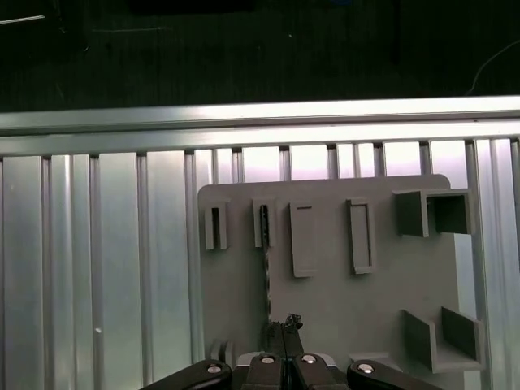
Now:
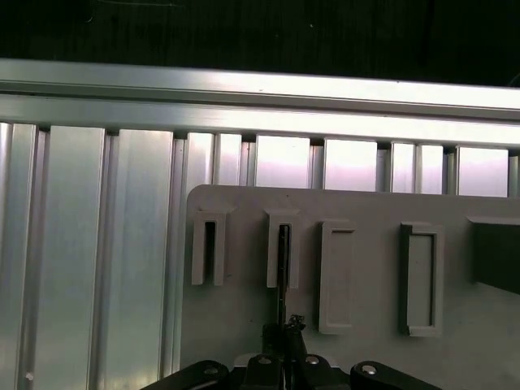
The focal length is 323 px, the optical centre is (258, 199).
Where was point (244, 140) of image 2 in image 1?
[233, 152]
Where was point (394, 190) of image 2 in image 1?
[341, 176]
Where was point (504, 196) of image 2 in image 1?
[418, 173]
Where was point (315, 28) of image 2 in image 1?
[293, 37]
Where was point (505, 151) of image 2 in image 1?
[417, 143]
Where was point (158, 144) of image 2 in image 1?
[174, 160]
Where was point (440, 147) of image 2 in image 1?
[371, 144]
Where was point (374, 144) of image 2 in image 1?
[324, 146]
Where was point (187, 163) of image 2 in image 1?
[195, 171]
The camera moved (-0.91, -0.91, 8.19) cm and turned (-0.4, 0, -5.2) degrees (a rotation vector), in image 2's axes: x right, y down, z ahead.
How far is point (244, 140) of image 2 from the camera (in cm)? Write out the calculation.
Same point in image 1: (233, 152)
Lens distortion: small
Without the rotation = (233, 152) rotated by (0.4, 0, 5.2) degrees = (237, 148)
Disparity in y = 148 − 140 = 8 px, too small to triangulate
Estimated depth ≈ 18.8 cm
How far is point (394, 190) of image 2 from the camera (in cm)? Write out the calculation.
Same point in image 1: (341, 176)
Lens distortion: small
Without the rotation = (341, 176) rotated by (0.4, 0, 5.2) degrees = (343, 181)
Disparity in x = 343 − 394 = -51 px
Pixels from centre = 343 − 258 = 85 px
Depth = (focal length × move right − pixels from centre × move ahead) ÷ disparity = (323 × (-0.91) − 85 × 8.19) ÷ (-51) = (-293.93 − 696.15) ÷ (-51) = -990.08 ÷ (-51) = 19.4 cm
